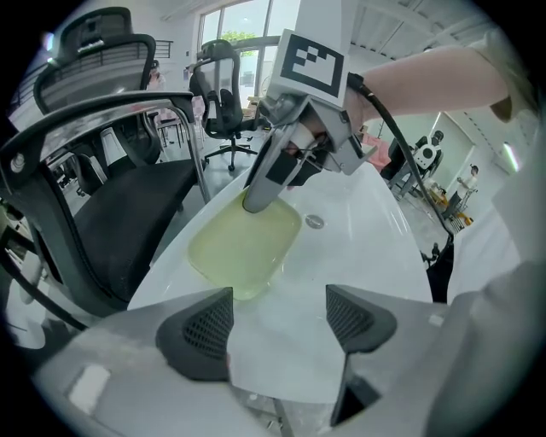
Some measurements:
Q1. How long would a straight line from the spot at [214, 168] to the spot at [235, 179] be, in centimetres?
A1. 129 centimetres

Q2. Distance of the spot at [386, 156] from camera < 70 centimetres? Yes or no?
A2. no

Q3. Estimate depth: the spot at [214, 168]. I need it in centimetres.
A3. 126 centimetres

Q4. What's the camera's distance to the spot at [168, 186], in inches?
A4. 10 inches

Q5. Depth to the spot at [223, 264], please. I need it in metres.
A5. 0.12 metres

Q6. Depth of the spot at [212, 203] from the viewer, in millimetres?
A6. 185 millimetres

